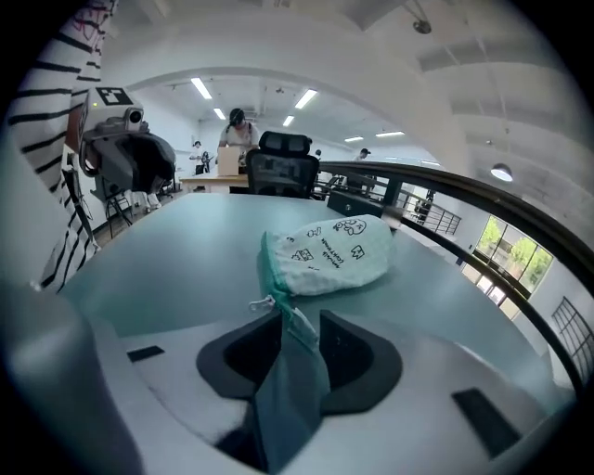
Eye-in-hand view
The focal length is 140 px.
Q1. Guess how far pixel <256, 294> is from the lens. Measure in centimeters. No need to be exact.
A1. Along the camera's viewing axis, pixel <256, 294> is 15cm out.

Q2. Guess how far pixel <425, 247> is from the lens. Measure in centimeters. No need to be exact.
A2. Along the camera's viewing axis, pixel <425, 247> is 35cm out.

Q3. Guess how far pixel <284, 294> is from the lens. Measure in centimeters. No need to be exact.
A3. Along the camera's viewing axis, pixel <284, 294> is 15cm out.

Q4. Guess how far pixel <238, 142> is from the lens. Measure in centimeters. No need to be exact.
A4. Along the camera's viewing axis, pixel <238, 142> is 156cm out.

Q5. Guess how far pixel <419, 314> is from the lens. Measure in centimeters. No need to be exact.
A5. Along the camera's viewing axis, pixel <419, 314> is 14cm out.

